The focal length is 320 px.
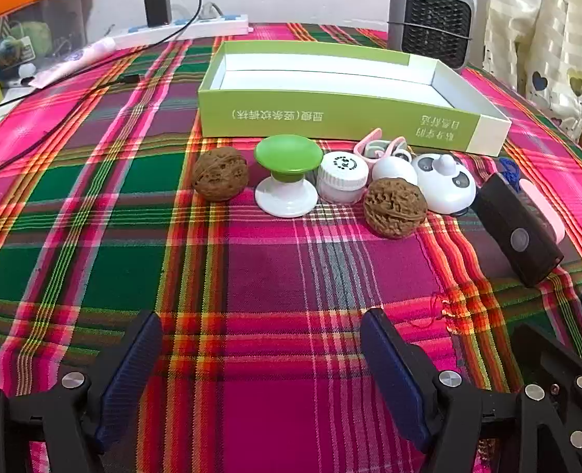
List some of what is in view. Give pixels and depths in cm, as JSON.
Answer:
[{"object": "grey fan heater", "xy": [431, 18], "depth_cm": 30.1}, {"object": "white jar", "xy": [342, 177], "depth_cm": 15.8}, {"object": "power strip", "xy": [184, 29], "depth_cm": 41.0}, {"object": "green-topped white knob", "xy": [288, 174], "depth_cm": 15.0}, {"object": "panda-shaped gadget", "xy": [444, 185], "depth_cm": 16.5}]

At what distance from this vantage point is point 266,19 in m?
0.56

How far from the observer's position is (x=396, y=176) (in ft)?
0.52

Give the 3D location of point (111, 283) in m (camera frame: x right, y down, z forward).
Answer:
(-0.081, 0.022, 0.127)

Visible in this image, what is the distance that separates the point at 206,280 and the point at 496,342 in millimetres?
134

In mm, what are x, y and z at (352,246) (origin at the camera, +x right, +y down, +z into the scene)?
(29, 5, 151)

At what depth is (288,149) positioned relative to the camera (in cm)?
15.2

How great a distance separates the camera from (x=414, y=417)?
0.221ft

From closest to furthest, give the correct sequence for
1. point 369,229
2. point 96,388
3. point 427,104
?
point 96,388, point 369,229, point 427,104

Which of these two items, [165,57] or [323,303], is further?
[165,57]

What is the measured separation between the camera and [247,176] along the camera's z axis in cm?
16.2

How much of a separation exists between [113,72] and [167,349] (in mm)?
367

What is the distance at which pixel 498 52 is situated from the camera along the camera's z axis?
0.58 metres

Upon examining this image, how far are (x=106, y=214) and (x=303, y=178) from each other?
0.11 meters

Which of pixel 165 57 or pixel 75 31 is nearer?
pixel 165 57

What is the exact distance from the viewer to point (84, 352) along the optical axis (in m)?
0.10

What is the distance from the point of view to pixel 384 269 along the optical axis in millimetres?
143

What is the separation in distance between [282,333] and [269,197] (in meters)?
0.07
